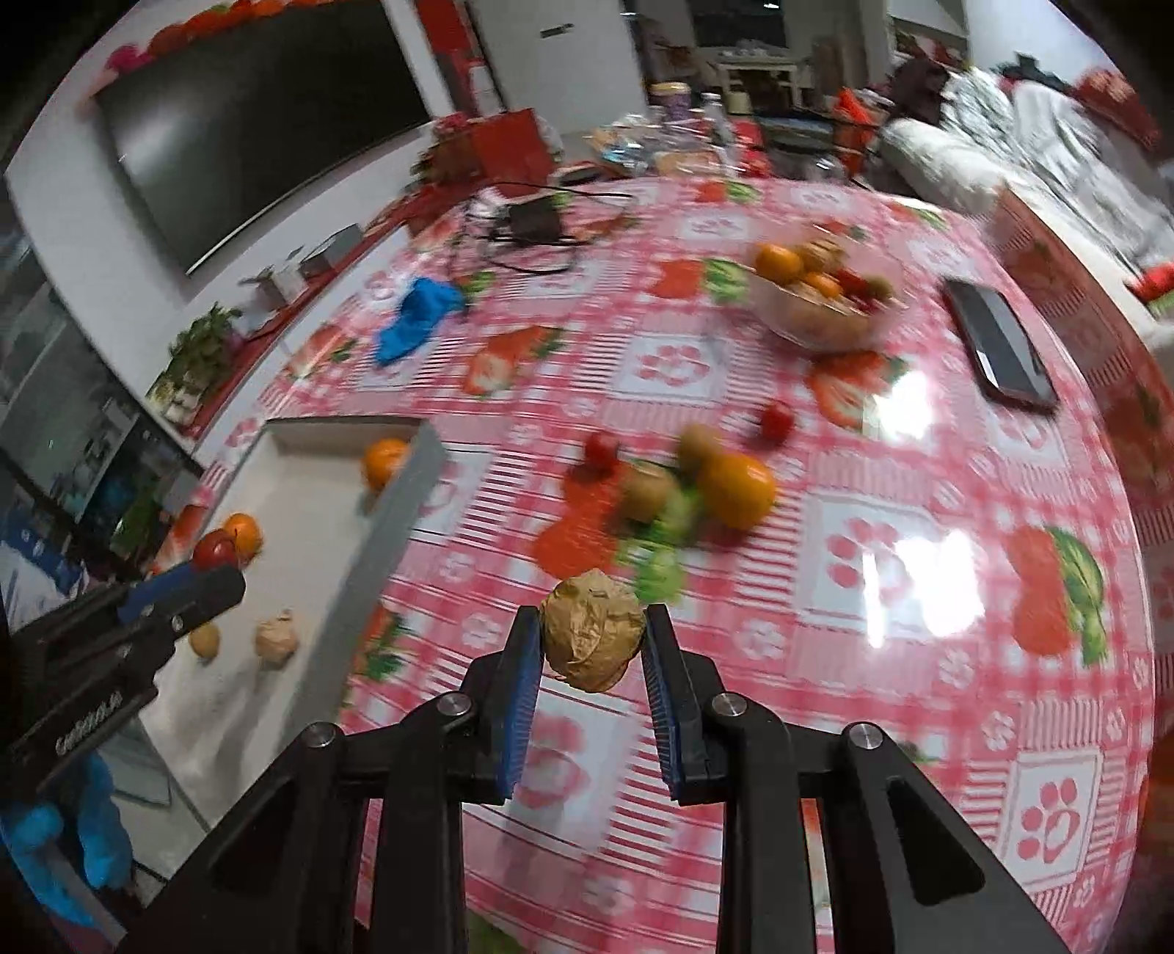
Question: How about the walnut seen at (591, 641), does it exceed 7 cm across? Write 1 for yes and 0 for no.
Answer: 0

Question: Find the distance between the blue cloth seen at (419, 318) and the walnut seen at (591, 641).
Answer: Somewhere around 38.6 cm.

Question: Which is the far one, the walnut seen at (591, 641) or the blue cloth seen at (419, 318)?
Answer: The blue cloth, by depth.

